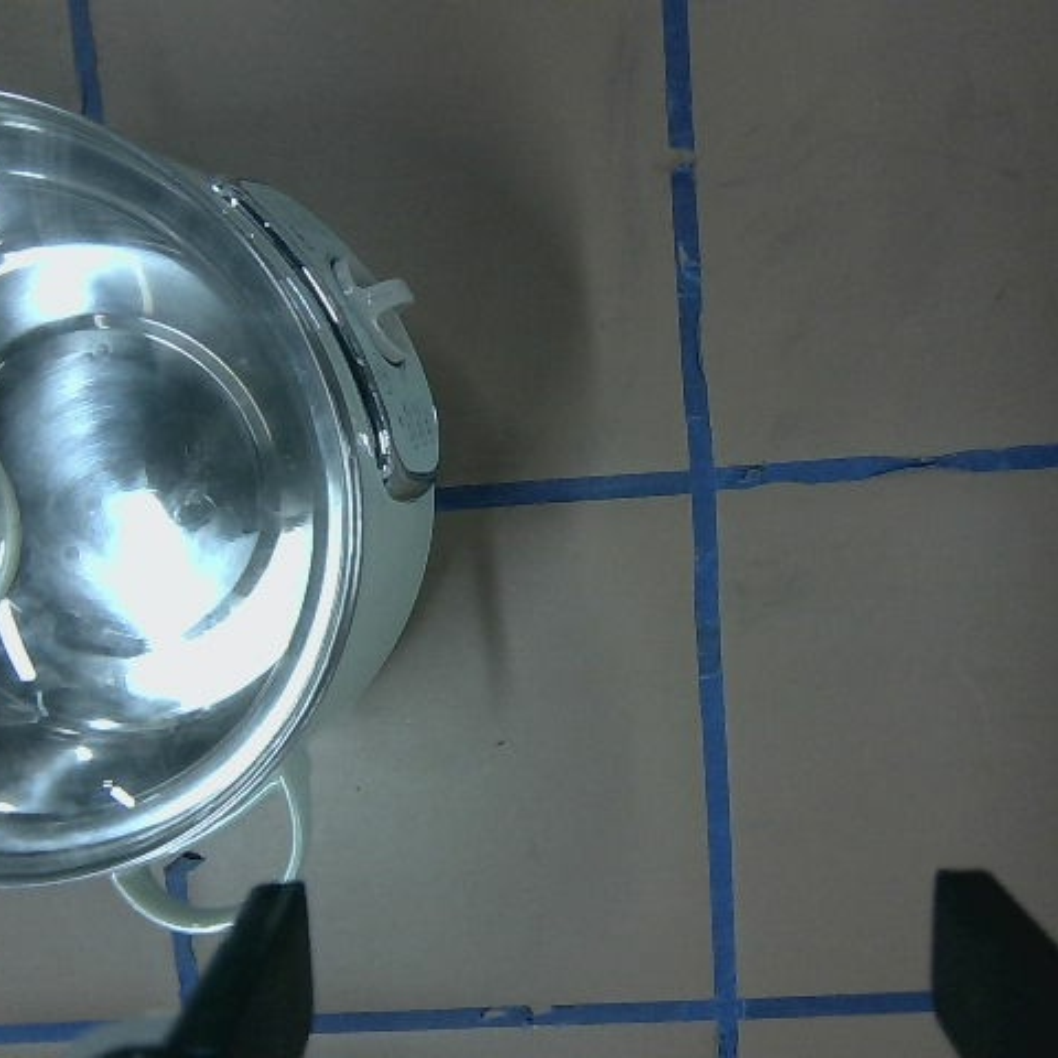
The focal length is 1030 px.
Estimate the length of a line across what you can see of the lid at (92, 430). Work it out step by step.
Actual size ~ 22.4 cm
Opposite edges: (92, 126), (92, 871)
Size in the image = 871 - 126 = 745 px
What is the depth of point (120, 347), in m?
0.373
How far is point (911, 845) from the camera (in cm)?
44.3
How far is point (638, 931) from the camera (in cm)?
45.5
